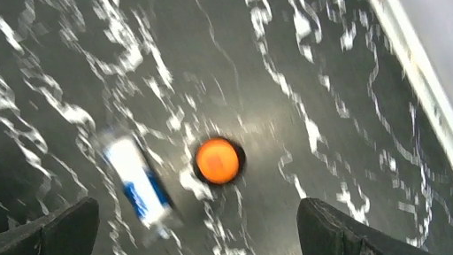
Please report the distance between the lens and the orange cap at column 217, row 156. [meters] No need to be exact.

approx. 0.25 m

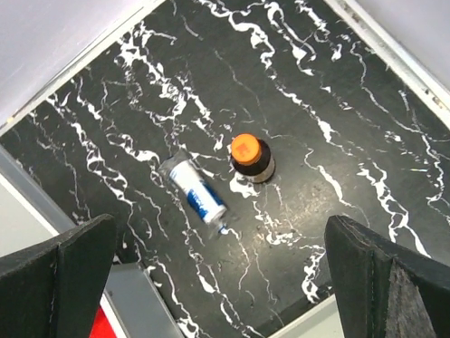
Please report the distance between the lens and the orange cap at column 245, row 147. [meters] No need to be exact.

approx. 0.36 m

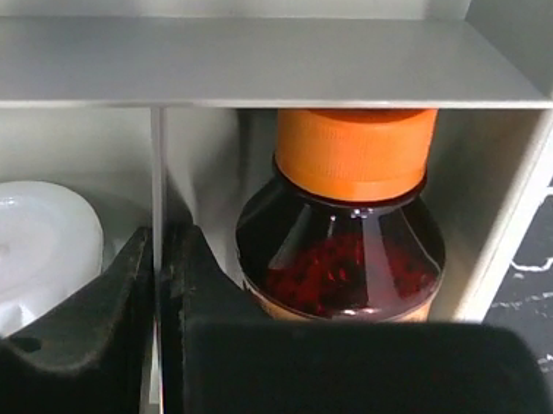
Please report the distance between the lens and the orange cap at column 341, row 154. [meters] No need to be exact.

approx. 0.10 m

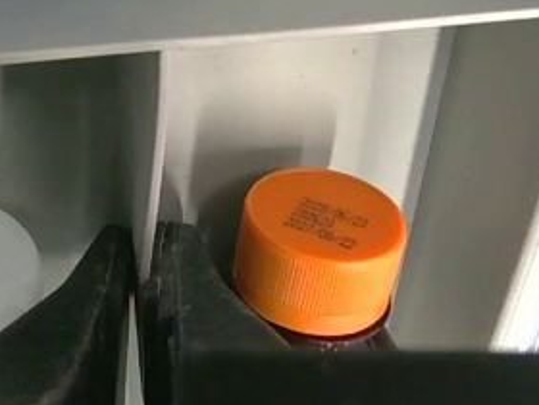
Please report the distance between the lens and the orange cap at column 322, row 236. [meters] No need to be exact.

approx. 0.13 m

